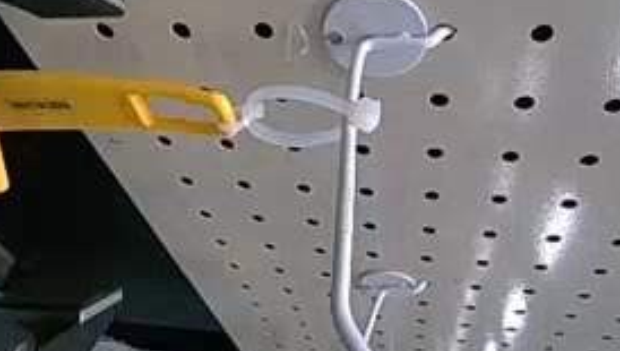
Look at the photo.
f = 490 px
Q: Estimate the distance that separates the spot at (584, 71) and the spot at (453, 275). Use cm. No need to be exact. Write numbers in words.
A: fifteen centimetres
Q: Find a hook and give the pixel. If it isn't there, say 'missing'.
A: (347, 195)
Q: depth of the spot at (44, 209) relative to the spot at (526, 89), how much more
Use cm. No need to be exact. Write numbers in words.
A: eighteen centimetres
